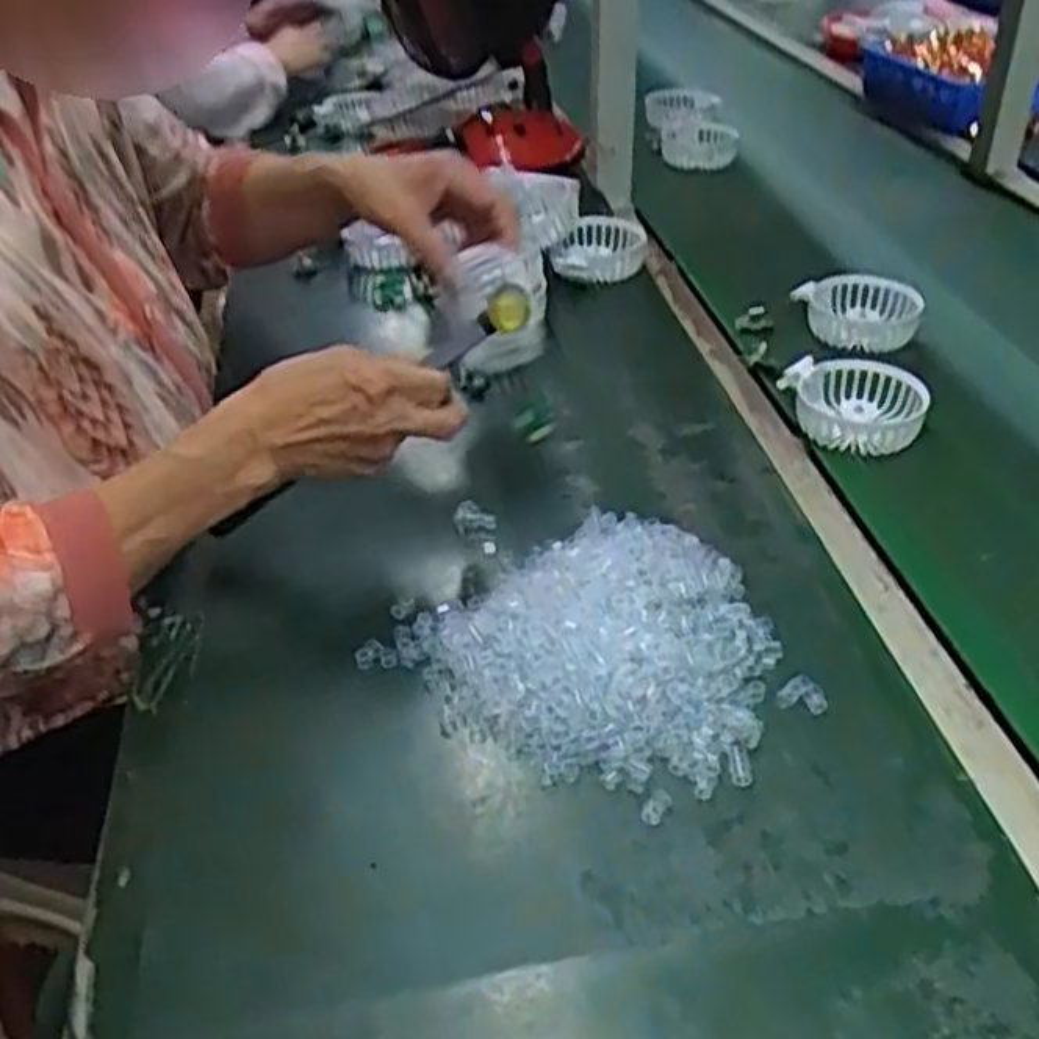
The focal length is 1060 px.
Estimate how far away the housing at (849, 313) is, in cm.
92.8
